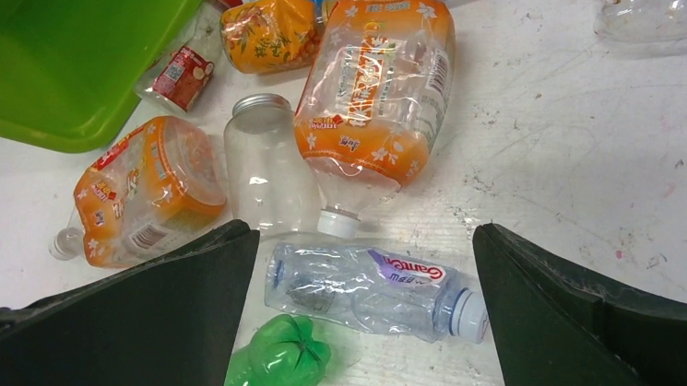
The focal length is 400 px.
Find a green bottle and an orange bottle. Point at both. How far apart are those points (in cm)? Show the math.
Green bottle: pixel (278, 366), depth ≈ 28.7 cm
Orange bottle: pixel (373, 105), depth ≈ 29.9 cm
Offset in the image plane ≈ 20.2 cm
Depth offset = 29.9 - 28.7 = 1.2 cm
Distance = √(offset in the image plane² + depth offset²) = √(20.2² + 1.2²) = 20.2 cm
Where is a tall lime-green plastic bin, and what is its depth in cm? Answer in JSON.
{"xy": [85, 16], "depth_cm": 54.5}
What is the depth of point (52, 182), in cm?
51.1
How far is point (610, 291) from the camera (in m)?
0.08
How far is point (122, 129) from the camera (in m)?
0.49
